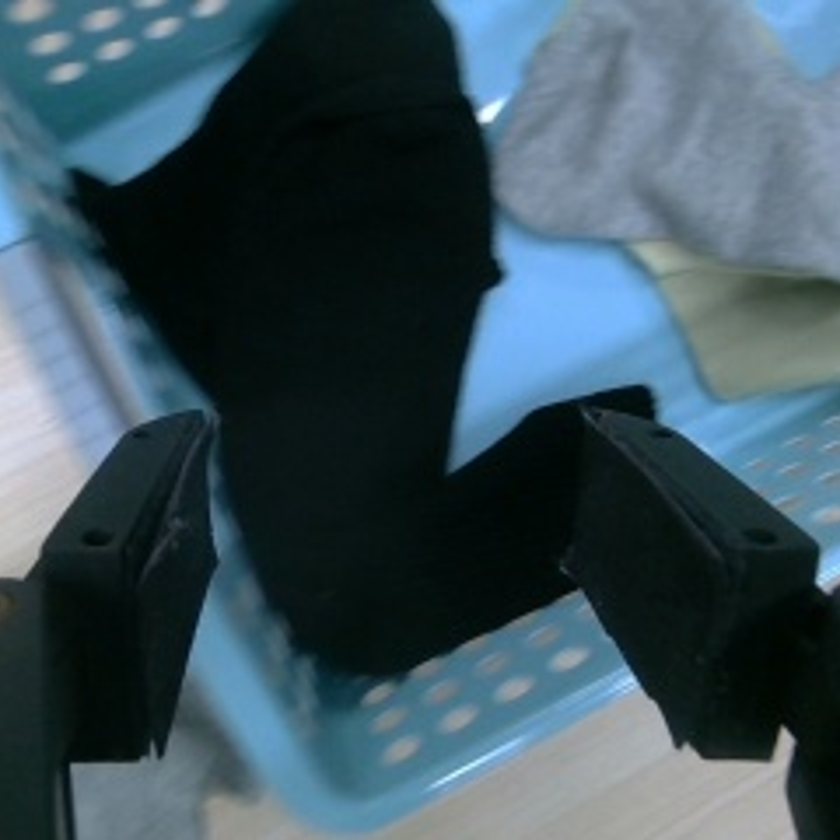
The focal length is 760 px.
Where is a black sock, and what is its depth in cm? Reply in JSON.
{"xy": [351, 316], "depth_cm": 23.0}
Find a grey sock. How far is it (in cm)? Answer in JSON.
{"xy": [715, 145], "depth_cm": 22.1}
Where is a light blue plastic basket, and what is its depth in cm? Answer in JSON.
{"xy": [810, 474], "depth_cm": 20.9}
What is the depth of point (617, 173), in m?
0.233
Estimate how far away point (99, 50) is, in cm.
20.9
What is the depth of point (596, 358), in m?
0.247
